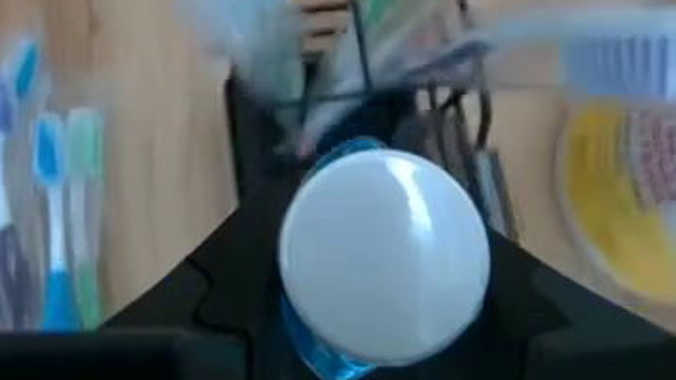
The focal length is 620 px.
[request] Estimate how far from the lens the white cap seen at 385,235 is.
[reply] The white cap seen at 385,235 sits about 7 cm away.
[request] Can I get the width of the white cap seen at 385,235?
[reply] I'd say 2 cm.
